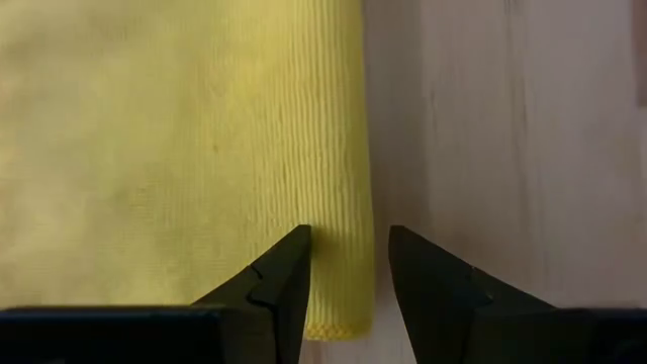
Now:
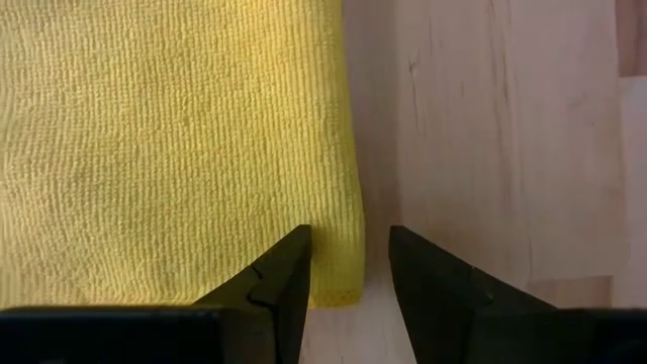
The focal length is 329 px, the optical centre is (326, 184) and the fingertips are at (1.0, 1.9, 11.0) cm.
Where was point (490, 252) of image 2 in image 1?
[508, 263]
